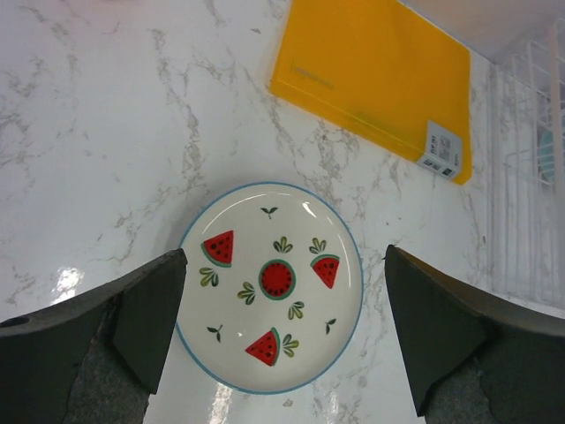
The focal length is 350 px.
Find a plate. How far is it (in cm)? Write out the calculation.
Pixel: (269, 286)
Opposite edges: (266, 393), (276, 183)
Size in pixels = sqrt((276 - 266)^2 + (393 - 183)^2) = 210 px
Actual size ≈ 20.3 cm
Distance from the camera = focal length * actual size / size in pixels = 350 * 20.3 / 210 = 33.8 cm
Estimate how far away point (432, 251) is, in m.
0.466
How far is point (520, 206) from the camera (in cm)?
56.5
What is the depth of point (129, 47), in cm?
33.7
